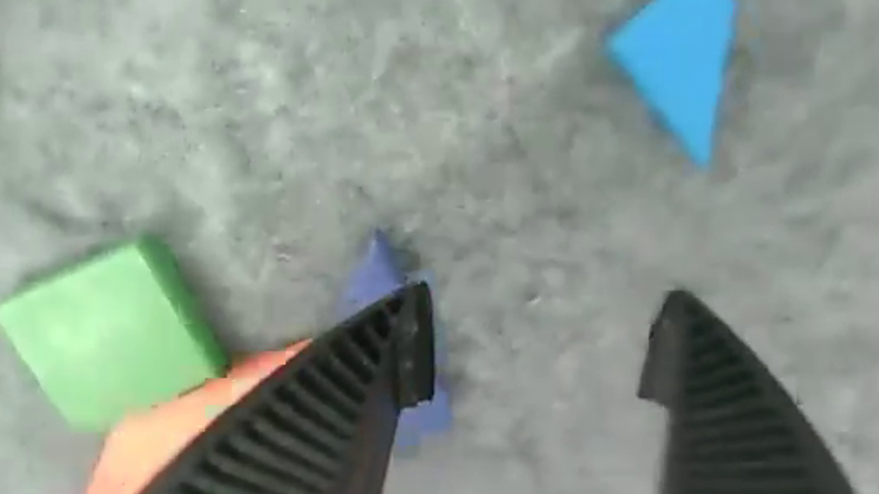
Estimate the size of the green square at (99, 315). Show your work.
Physical span ≈ 3.5 cm
Edges: (75, 265), (144, 407)
Span in pixels = √((144 - 75)² + (407 - 265)²) = 158 px
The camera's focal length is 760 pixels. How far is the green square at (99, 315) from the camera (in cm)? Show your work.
Distance = focal length · physical span / span in pixels = 760 · 3.5 / 158 = 16.8 cm
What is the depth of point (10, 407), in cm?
18.0
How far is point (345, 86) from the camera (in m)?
0.17
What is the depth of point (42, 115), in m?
0.16
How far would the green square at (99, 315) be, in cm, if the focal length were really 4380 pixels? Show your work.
Distance = focal length · physical span / span in pixels = 4380 · 3.5 / 158 = 97.0 cm
